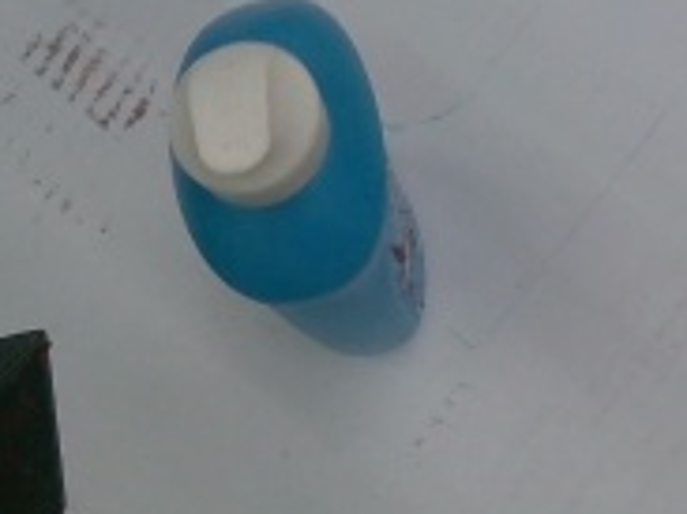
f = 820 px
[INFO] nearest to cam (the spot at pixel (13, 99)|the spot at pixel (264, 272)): the spot at pixel (264, 272)
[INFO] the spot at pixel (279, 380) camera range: 35.3 centimeters
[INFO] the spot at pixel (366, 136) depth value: 19.6 centimeters
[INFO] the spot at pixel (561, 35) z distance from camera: 36.3 centimeters
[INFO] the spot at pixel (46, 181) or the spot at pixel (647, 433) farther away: the spot at pixel (46, 181)
